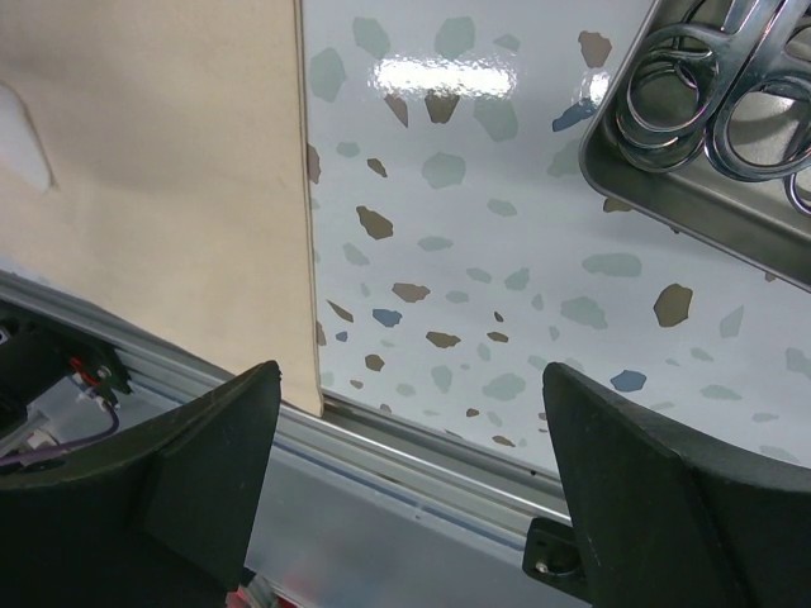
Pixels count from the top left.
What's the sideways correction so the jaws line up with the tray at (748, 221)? 10.4cm right.
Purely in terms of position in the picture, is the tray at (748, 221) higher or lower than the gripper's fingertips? Higher.
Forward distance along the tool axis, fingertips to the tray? 3.7cm.
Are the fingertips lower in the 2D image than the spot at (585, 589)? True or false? False.
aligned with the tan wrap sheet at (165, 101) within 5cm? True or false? False.
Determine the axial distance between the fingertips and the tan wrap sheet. 14.7cm.
